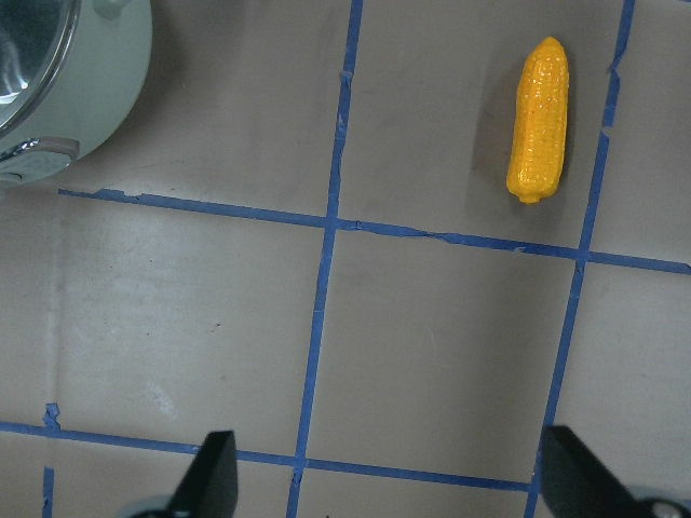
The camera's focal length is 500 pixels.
Were the wrist camera rolled upside down about its lens axis, would the corn show up to the right or left of the lid?
left
Would choosing the corn be an error if the request was for whichever of the corn and the lid is further left in the image?
yes
